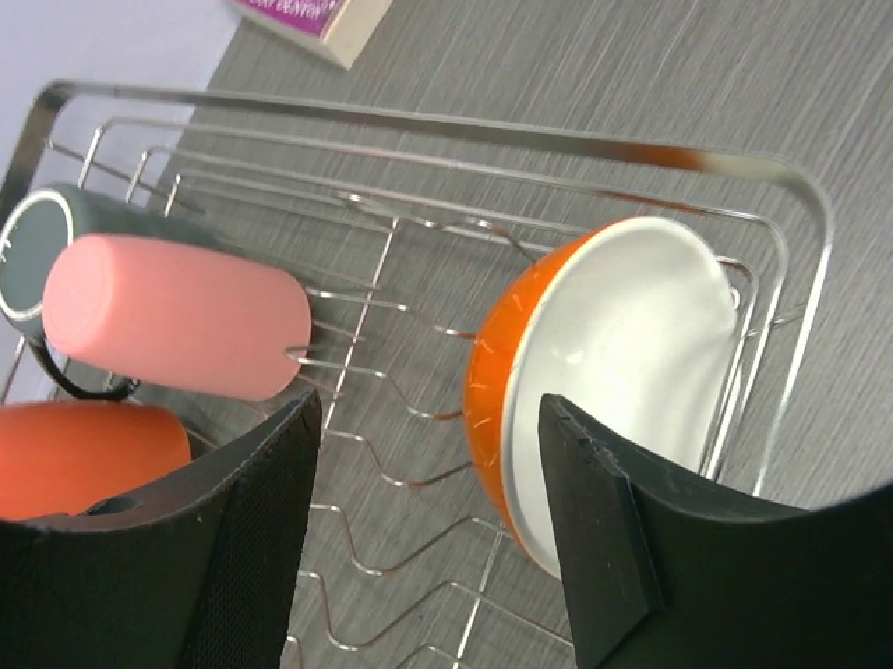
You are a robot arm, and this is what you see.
1. If the pink cup at (197, 319) were slid right in the camera's view with the gripper held still, would the two get closer?
yes
2. If the orange mug at (70, 453) were slid left in the camera's view with the gripper held still, would the two get closer?
no
3. I want to add a text label beside the orange mug at (70, 453) on its side away from the gripper. Should it go to the left or right of the orange mug at (70, 453)?
left
